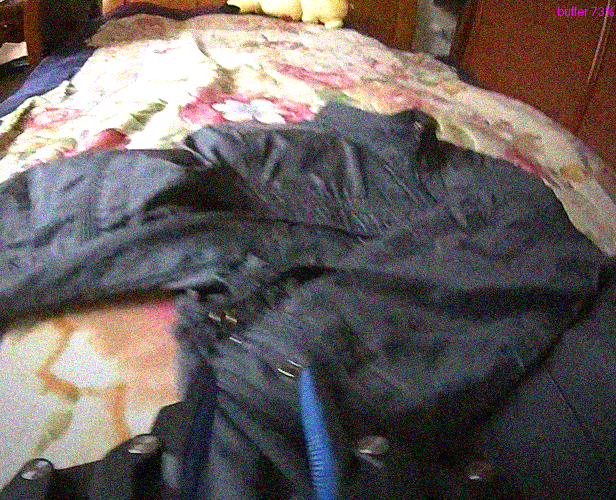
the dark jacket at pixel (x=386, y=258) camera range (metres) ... 0.254
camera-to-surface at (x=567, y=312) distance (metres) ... 0.249
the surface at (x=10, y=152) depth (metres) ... 0.315
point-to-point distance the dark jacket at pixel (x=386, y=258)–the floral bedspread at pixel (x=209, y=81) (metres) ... 0.450
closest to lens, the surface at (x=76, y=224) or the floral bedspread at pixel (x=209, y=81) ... surface at (x=76, y=224)
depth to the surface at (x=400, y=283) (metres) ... 0.224
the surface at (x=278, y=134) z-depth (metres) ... 0.350
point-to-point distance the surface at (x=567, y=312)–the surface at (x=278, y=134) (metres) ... 0.316
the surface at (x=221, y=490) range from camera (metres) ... 0.123
